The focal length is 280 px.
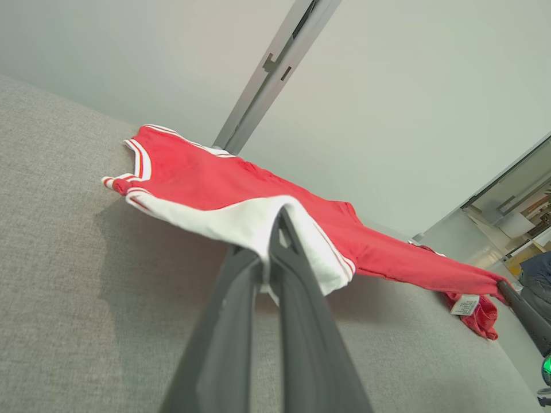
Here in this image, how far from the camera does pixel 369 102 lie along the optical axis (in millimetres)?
743

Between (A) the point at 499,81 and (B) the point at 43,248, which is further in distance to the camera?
(A) the point at 499,81

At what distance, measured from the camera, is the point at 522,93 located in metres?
0.85

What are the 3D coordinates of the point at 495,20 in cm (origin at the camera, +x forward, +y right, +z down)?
(67.4, 54.4, -46.1)

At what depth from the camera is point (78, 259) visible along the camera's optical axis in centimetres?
19.5

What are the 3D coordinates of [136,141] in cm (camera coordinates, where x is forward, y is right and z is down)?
(32.8, -16.9, -8.0)

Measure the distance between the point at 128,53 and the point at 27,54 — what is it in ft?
0.61

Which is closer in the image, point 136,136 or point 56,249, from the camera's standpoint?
point 56,249

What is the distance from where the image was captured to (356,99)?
0.73m

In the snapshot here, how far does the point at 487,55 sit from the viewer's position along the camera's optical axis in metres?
0.74

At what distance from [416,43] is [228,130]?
0.50 m

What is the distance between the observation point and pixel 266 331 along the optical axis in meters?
0.25

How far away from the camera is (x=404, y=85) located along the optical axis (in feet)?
2.42

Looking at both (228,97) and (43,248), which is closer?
(43,248)

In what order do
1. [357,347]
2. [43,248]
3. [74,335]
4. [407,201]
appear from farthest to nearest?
[407,201] > [357,347] > [43,248] > [74,335]

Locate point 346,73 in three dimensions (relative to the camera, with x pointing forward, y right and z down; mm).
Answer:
(674, 175, -324)

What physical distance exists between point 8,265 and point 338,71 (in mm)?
698

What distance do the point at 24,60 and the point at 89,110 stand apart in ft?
1.11

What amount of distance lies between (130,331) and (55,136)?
21.4 cm

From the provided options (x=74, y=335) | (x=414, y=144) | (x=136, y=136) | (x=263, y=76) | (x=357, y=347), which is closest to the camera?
(x=74, y=335)

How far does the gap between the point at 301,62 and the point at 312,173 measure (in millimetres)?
335

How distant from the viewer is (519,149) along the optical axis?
102.0cm

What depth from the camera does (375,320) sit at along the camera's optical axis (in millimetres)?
351
